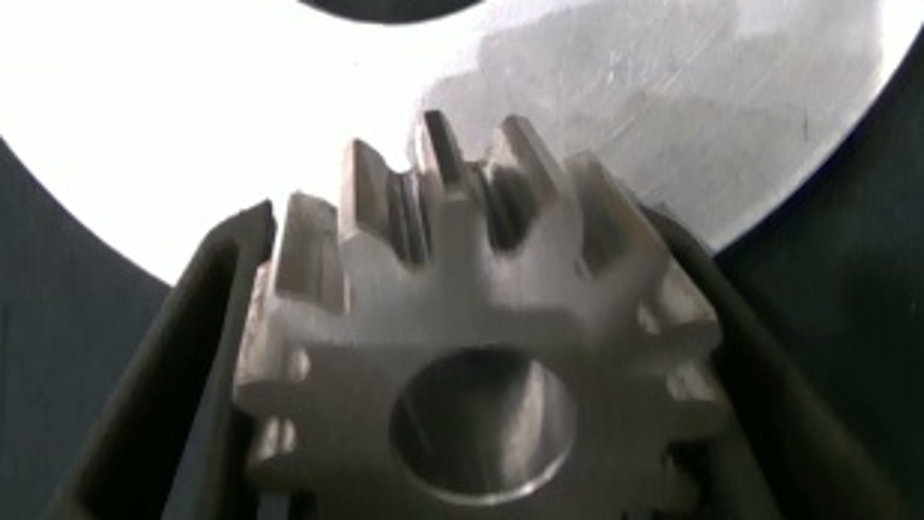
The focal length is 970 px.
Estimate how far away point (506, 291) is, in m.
0.08
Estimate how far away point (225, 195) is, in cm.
13.0
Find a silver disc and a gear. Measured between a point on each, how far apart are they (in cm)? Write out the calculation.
Silver disc: at (695, 43), depth ≈ 11.5 cm
Gear: at (473, 387), depth ≈ 8.8 cm
Difference across the image ≈ 4.8 cm
Depth difference = 11.5 - 8.8 = 2.7 cm
Straight-line distance = √(difference across the image² + depth difference²) = √(4.8² + 2.7²) = 5.5 cm
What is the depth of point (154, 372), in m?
0.10
